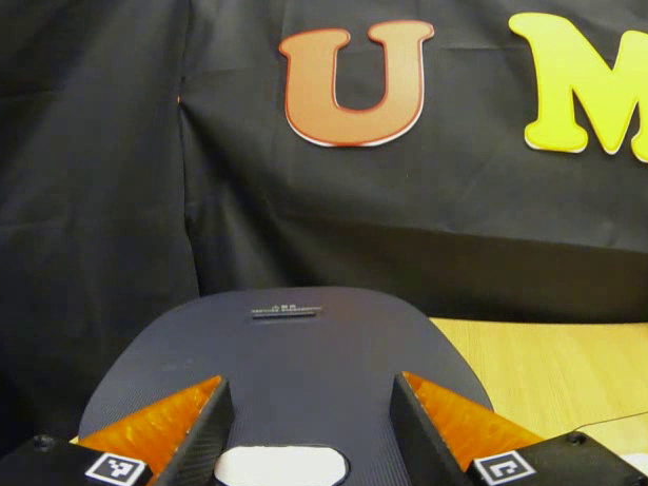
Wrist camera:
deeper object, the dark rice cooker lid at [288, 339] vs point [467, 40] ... Point [467, 40]
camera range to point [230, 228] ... 0.728 metres
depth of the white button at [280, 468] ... 0.099 metres
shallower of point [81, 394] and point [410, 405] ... Point [410, 405]
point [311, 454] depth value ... 0.108 metres
